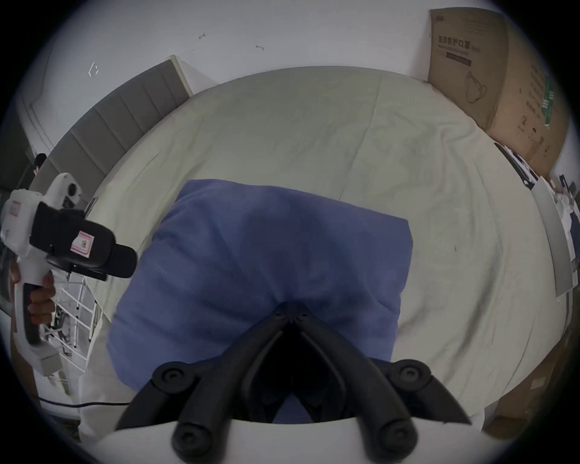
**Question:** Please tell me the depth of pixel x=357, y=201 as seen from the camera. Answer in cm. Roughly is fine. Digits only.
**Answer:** 16

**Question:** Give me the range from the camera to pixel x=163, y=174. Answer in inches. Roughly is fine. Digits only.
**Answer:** 10

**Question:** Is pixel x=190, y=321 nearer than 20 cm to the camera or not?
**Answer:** yes

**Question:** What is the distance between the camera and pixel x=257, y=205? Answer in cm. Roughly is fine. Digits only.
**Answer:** 12

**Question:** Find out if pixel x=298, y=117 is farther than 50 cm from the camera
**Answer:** no

